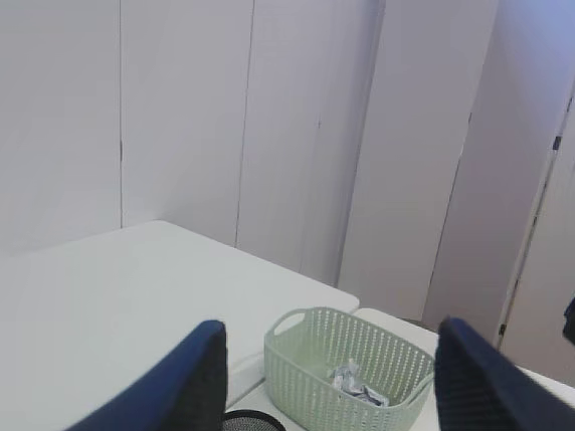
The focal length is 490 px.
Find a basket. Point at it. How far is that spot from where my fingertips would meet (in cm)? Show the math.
Where the fingertips would meet: at (332, 356), depth ≈ 12.0 cm
Basket: at (312, 342), depth ≈ 77.1 cm
Ahead = object depth − fingertip depth = 77.1 − 12.0 = 65.1 cm
Right of the fingertips ≈ -1.9 cm
Down from the fingertips ≈ 14.9 cm
Straight-line distance = √(ahead² + right² + down²) = √(65.1² + (-1.9)² + 14.9²) = 66.8 cm
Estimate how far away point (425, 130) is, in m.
1.996
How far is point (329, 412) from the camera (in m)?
0.619
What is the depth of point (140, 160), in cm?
121.6
